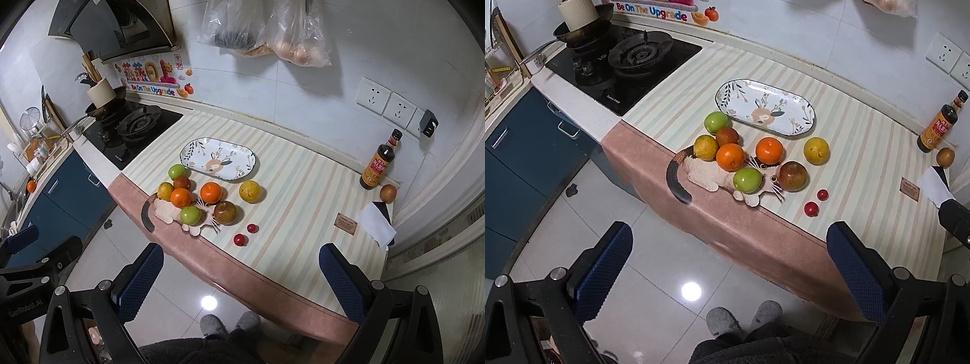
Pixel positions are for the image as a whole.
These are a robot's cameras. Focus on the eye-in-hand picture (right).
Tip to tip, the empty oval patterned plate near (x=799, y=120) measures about 28 centimetres.
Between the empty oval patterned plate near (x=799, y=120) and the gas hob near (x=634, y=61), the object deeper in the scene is the gas hob.
